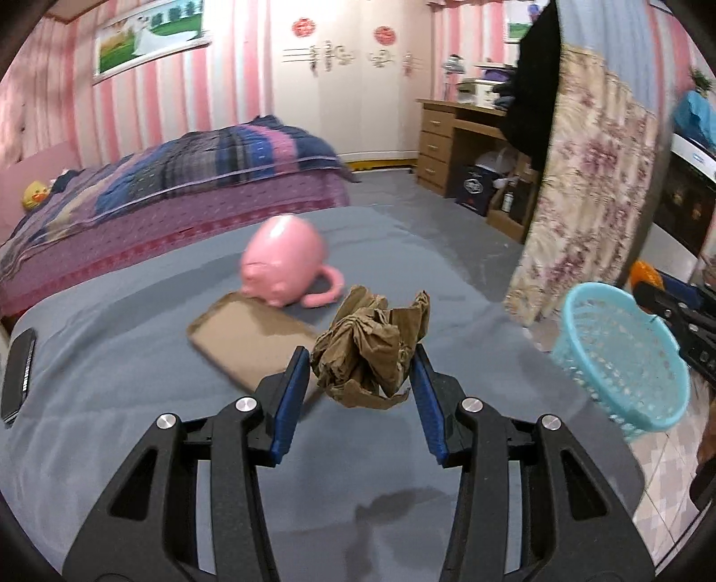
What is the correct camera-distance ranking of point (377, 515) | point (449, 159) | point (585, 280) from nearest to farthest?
point (377, 515) → point (585, 280) → point (449, 159)

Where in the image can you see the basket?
(622, 357)

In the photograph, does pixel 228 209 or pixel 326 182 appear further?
pixel 326 182

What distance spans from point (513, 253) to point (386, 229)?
1.243m

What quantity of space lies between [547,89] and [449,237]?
965mm

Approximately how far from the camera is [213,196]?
2.774ft

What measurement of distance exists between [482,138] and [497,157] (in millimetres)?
224

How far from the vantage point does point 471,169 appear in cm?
168.4

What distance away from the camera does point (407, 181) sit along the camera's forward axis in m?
2.234

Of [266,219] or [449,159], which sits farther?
[449,159]

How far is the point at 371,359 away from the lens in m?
0.094

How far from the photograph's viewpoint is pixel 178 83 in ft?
5.519

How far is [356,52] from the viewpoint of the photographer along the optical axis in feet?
5.789

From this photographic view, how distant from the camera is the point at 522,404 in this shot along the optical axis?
0.178m

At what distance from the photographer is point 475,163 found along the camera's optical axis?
1.801 meters

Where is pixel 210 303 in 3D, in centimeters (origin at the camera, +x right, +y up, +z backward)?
(-15.7, -2.0, -26.6)

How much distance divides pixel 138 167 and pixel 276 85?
1372 millimetres

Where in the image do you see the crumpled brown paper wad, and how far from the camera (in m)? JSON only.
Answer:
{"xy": [371, 349], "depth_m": 0.093}

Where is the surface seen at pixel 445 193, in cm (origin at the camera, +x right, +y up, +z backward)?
(65.6, 68.2, -192.2)
